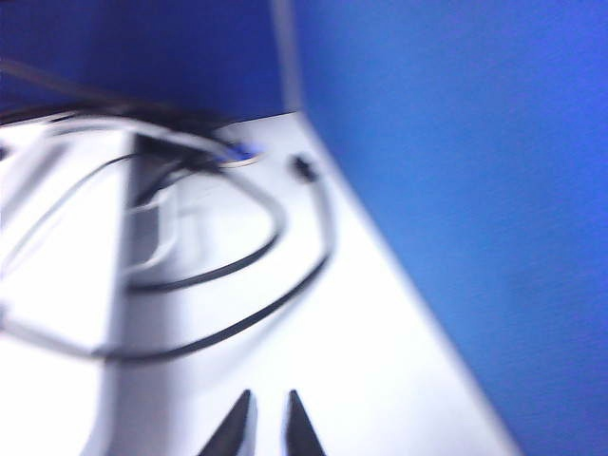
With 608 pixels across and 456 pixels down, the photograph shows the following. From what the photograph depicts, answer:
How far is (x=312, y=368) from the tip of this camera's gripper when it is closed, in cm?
18.4

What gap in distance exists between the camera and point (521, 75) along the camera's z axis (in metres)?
0.153

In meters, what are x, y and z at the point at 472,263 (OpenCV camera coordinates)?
(0.084, 0.019, 0.222)

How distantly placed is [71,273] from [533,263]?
10.21 inches

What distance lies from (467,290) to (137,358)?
0.588ft

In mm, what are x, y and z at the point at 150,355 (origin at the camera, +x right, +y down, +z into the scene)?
(-86, 70, 234)

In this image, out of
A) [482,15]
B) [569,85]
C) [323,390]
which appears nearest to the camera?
[569,85]

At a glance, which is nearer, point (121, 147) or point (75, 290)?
point (75, 290)

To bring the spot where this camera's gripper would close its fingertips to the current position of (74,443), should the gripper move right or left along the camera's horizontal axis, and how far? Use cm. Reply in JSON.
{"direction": "left", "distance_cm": 9.2}

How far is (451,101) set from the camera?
7.96 inches

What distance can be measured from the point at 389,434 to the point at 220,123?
0.436 meters

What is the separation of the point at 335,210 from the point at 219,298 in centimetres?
14.1

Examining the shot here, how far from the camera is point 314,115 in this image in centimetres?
49.9

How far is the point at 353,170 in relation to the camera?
1.280 ft

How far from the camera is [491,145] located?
0.181 meters

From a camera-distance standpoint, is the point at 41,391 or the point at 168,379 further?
the point at 168,379

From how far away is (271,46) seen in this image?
548 millimetres

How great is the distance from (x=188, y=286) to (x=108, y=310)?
3.70 inches

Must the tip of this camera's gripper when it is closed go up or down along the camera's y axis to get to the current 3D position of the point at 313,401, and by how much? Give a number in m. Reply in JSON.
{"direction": "down", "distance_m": 0.065}

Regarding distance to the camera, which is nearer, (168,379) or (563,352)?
(563,352)

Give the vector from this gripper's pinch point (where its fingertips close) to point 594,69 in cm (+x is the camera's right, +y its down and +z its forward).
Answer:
(9.0, -8.2, 2.8)

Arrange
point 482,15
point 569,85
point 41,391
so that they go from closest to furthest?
point 569,85 → point 482,15 → point 41,391

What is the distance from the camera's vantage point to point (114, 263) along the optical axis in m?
0.281

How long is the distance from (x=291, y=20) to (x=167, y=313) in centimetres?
36.2

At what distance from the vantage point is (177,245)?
385mm

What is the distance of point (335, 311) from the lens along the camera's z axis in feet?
1.013

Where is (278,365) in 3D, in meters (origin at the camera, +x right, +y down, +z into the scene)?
(-0.020, 0.089, 0.276)
